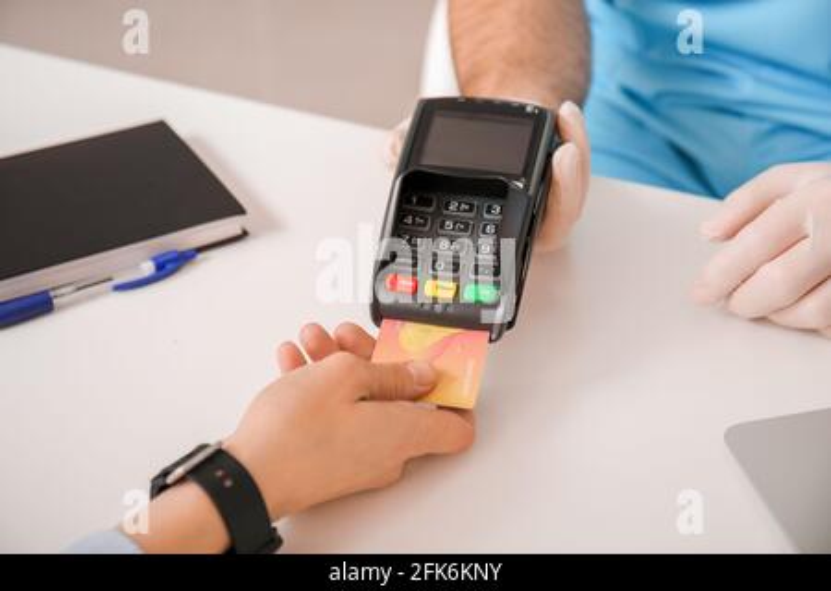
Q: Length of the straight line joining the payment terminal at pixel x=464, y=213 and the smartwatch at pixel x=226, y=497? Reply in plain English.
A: A straight line from the payment terminal at pixel x=464, y=213 to the smartwatch at pixel x=226, y=497 would be 8.7 inches long.
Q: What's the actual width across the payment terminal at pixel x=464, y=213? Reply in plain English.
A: The estimated width of the payment terminal at pixel x=464, y=213 is 3.3 inches.
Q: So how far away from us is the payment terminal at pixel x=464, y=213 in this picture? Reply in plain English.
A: The distance between the lens and the payment terminal at pixel x=464, y=213 is 32.0 inches.
